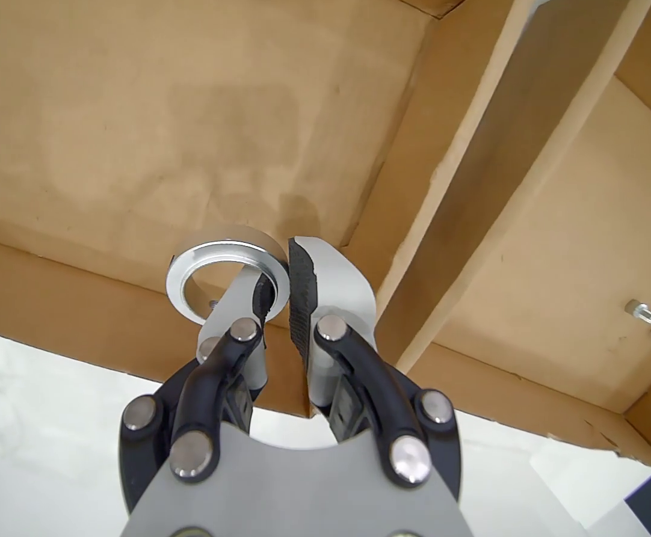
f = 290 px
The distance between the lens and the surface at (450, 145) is 0.105 meters.
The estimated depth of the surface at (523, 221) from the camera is 0.191 meters.
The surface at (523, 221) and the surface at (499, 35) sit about 0.129 meters from each other.
